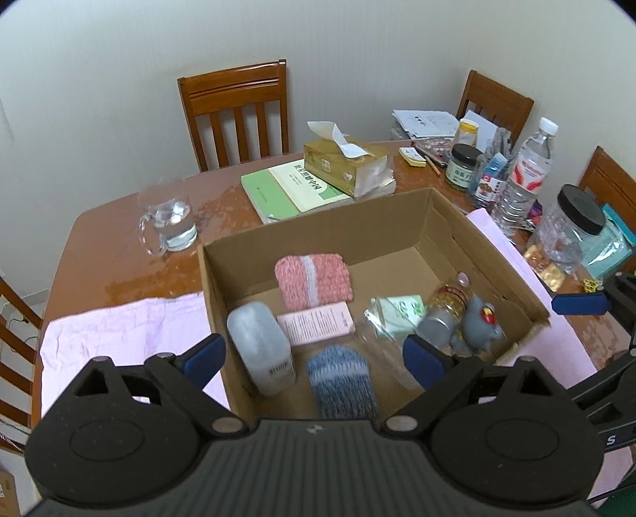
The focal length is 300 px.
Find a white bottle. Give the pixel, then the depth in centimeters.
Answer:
[260, 346], 23.7 centimeters

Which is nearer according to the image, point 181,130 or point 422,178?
point 422,178

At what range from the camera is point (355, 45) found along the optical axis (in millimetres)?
899

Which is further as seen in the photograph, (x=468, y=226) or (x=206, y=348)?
(x=468, y=226)

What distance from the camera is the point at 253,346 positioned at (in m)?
0.236

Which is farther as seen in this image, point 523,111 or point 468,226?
point 523,111

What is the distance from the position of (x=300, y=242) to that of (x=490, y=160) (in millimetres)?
374

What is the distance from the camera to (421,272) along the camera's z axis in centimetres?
39.0

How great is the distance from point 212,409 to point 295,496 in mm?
35

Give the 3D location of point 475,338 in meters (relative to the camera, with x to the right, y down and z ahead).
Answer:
(0.165, 0.072, 0.267)

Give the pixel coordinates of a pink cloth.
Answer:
[119,330]

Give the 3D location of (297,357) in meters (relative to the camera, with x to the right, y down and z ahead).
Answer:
(-0.019, 0.095, 0.305)

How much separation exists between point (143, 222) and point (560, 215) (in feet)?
1.929

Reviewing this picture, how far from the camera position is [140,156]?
0.943 metres

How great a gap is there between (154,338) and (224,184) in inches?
12.95

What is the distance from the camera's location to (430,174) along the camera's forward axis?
56.9 cm

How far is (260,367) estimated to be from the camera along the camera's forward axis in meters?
0.228

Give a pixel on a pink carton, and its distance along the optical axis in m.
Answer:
(316,322), 0.309 m

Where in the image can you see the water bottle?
[525, 171]

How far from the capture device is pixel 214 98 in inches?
33.66

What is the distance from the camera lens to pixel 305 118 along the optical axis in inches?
42.70
